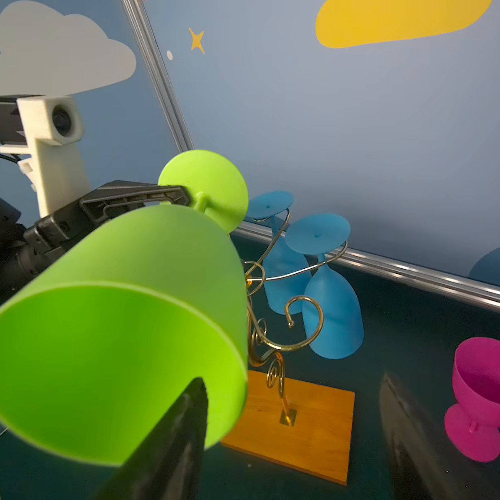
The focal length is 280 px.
1. Which way, rightward or leftward in the camera's view, must the pink goblet be slid to knock into the disc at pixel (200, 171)? Answer in JSON.
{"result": "leftward"}
2. If the pink goblet and the disc were towed in a line straight toward the camera, would the disc be in front? Answer in JSON.
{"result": "yes"}
3. If this camera image were flipped horizontally once, which side of the disc would the pink goblet be on: right or left? Answer in JSON.
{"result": "left"}
4. Scrolling through this picture from its upper end, which of the disc or the pink goblet do you come across first? Answer in JSON.
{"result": "the disc"}
5. Reading the photo row by row from the bottom, which of the disc or the pink goblet would you reach first? Answer in JSON.
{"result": "the pink goblet"}
